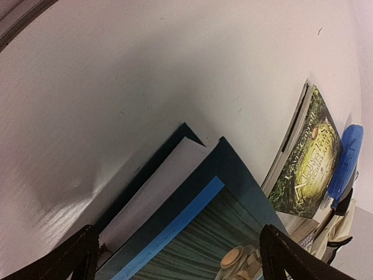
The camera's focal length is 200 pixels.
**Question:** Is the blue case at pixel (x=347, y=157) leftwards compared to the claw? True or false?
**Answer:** False.

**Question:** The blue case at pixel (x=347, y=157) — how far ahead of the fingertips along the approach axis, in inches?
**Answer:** Approximately 7.3 in.

